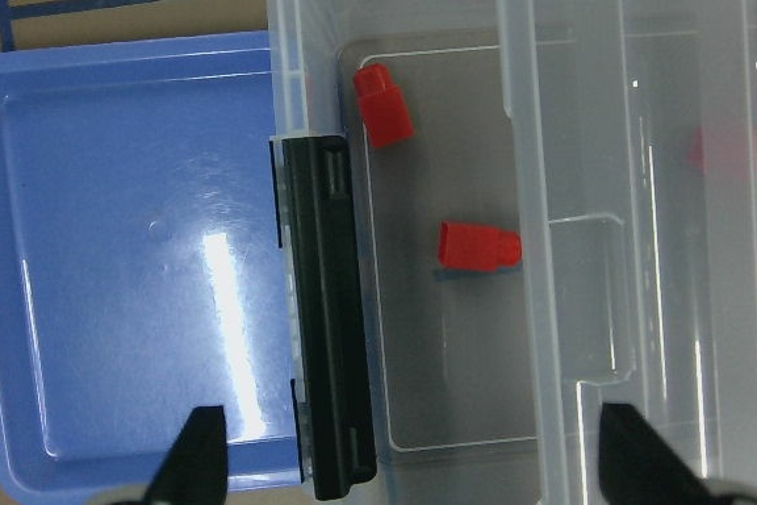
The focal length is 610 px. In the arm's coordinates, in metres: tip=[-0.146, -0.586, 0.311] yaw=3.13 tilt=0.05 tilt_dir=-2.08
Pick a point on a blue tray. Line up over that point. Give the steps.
Blue tray: pixel (112, 183)
Going straight down, the gripper lands at: (375, 243)
Gap right in the image ≈ -0.199 m
Gap up in the image ≈ 0.048 m
Image right, in the arm's axes = (cos(yaw), sin(yaw)) = (cos(3.13), sin(3.13)) = (-1.000, 0.012)
Image up, in the arm's axes = (-sin(yaw), cos(yaw)) = (-0.012, -1.000)
Move = gap right × image right + gap up × image up = -0.199 × (-1.000, 0.012) + 0.048 × (-0.012, -1.000) = (0.198, -0.050) m
Goal = tip + move = (-0.146, -0.586) + (0.198, -0.050) = (0.052, -0.636) m
Distance to move = √(0.198² + (-0.050)²) = 0.204 m
Lined up before the move (within 0.02 m)? 0.204 ≥ 0.02, so no
